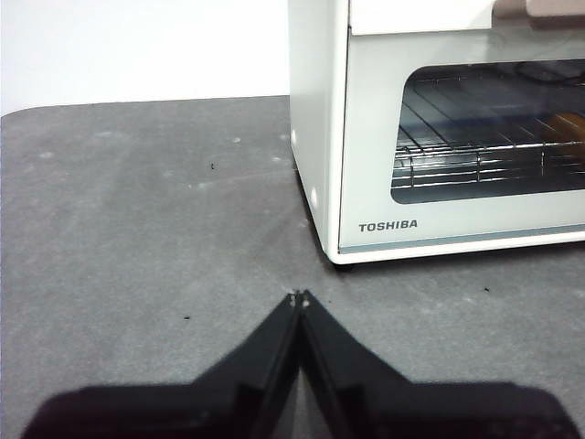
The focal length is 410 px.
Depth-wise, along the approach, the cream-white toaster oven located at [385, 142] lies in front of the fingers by 140 millimetres.
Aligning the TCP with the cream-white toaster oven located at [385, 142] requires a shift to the right.
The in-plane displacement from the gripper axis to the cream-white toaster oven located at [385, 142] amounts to 49 millimetres to the right and 28 millimetres up.
